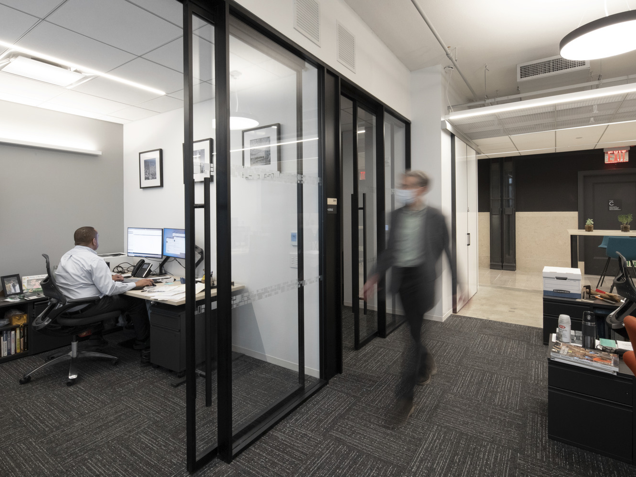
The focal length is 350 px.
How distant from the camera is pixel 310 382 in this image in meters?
2.56

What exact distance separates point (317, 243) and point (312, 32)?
1.44m

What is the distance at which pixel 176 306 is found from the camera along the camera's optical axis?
2752mm

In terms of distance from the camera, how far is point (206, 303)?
1.74 m

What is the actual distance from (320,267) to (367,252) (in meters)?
1.16

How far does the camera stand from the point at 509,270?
793cm

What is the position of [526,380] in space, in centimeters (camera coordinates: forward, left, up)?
(270, -157, -107)

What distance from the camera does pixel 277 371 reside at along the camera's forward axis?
2.25 m

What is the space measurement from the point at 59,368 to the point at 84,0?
282 centimetres

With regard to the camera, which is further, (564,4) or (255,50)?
(564,4)

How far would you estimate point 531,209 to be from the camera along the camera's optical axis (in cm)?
781

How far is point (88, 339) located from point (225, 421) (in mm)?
2480

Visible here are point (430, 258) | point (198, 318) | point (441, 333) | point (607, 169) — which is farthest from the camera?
point (607, 169)

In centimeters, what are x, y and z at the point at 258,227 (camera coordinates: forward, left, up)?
(206, 35, 6)

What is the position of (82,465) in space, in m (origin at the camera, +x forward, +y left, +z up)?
(1.78, 1.21, -1.17)

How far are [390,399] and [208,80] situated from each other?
225cm

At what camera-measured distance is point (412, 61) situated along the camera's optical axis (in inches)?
156

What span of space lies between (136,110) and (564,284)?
15.6ft

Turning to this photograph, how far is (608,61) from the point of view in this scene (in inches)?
161

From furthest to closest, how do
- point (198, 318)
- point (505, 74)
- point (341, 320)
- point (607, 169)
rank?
point (607, 169) > point (505, 74) > point (341, 320) > point (198, 318)

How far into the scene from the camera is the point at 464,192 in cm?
494

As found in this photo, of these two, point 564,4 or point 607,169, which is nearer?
point 564,4

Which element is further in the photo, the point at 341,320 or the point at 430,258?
the point at 341,320
